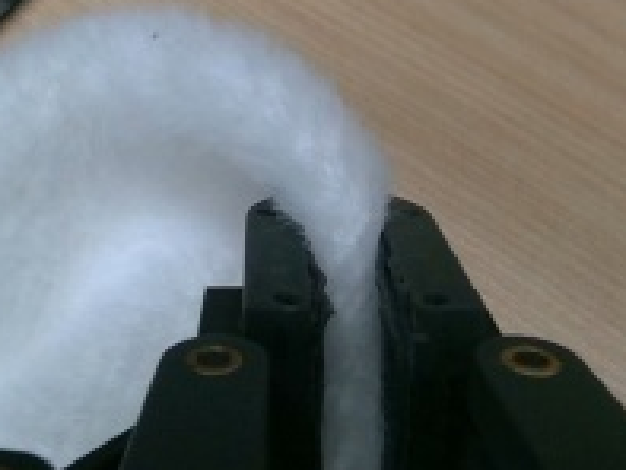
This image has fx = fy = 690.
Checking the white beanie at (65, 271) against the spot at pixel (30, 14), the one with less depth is the white beanie at (65, 271).
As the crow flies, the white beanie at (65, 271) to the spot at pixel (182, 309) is 2.9 cm.
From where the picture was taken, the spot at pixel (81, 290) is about 15.7 cm away.
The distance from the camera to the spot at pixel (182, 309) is 15.1 cm.
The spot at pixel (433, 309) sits 7.8 cm from the camera.
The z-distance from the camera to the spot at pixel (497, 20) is 18.4 cm.
